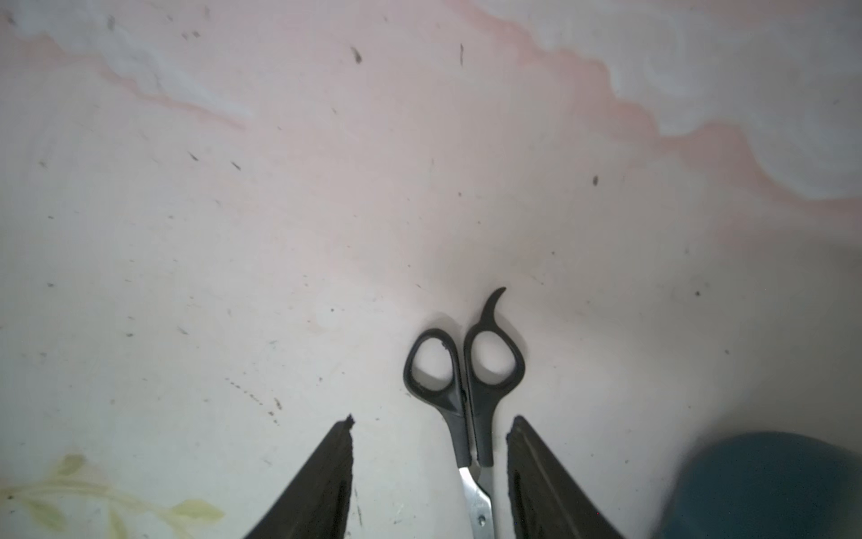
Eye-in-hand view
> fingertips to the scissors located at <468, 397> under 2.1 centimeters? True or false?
False
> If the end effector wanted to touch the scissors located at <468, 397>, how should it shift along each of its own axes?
1.8 centimeters right; 2.4 centimeters down; 3.6 centimeters forward
